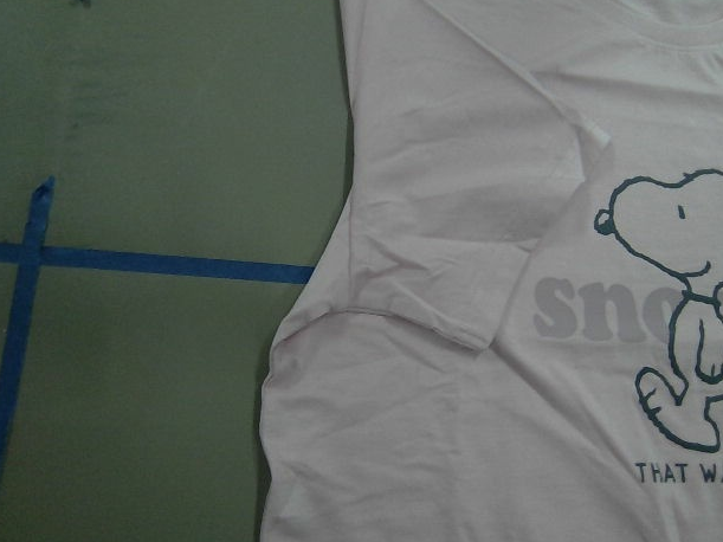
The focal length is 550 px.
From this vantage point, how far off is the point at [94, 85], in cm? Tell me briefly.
Close to 30.1 centimetres.
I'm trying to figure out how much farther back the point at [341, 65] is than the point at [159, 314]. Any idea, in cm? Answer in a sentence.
I'd say 4.7 centimetres.
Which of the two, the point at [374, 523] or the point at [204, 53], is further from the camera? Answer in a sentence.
I'd go with the point at [204, 53].
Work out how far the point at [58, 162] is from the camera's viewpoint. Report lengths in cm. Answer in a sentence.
The camera is 28.9 centimetres from the point at [58, 162].
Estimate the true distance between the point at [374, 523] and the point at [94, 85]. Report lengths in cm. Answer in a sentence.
I get 27.4 centimetres.
